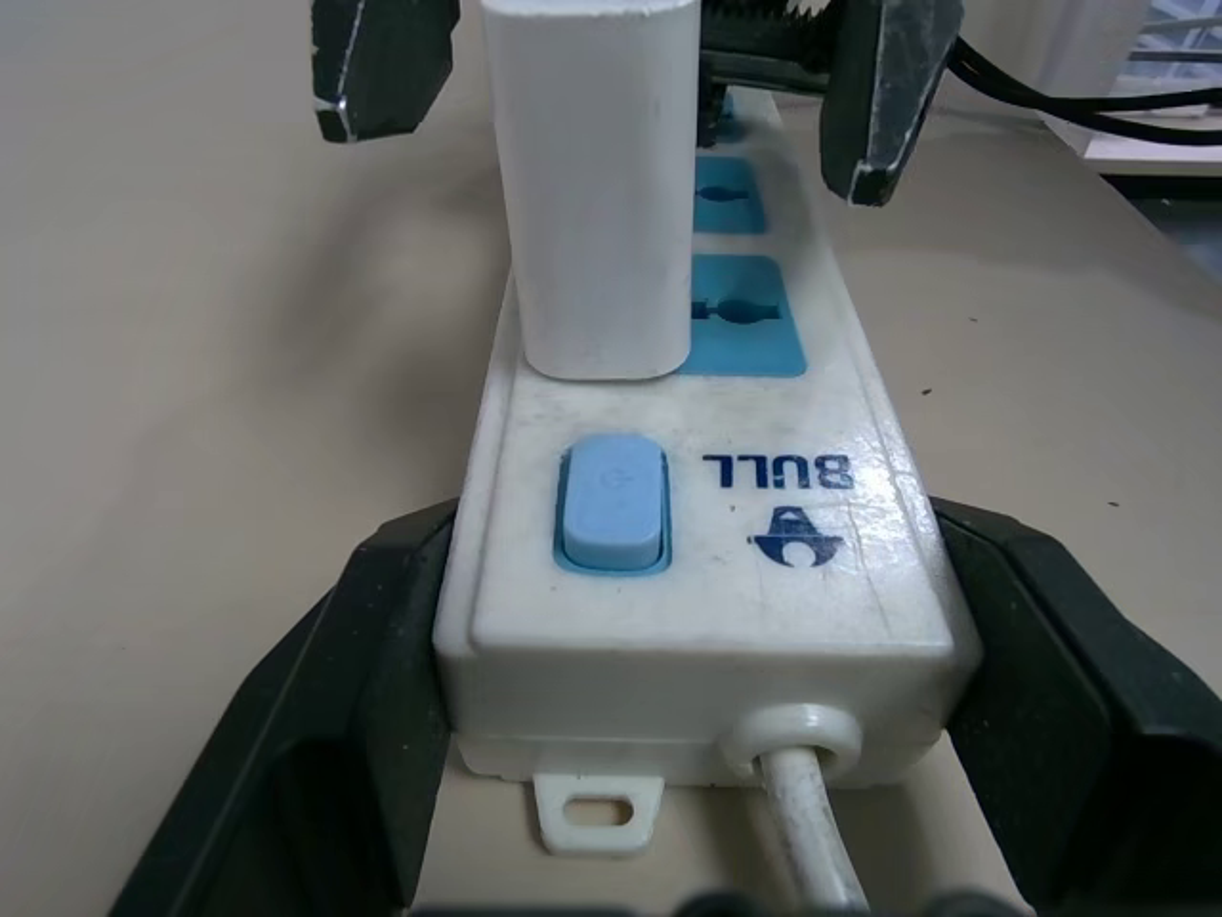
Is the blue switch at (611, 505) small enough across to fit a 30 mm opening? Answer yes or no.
Yes.
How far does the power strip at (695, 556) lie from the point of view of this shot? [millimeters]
From the viewpoint of this photo, the power strip at (695, 556) is 84 mm away.
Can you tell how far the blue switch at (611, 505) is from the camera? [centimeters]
The estimated depth of the blue switch at (611, 505) from the camera is 8.4 cm.
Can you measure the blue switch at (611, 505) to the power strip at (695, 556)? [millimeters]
A string stretched from the blue switch at (611, 505) to the power strip at (695, 556) would measure 11 mm.
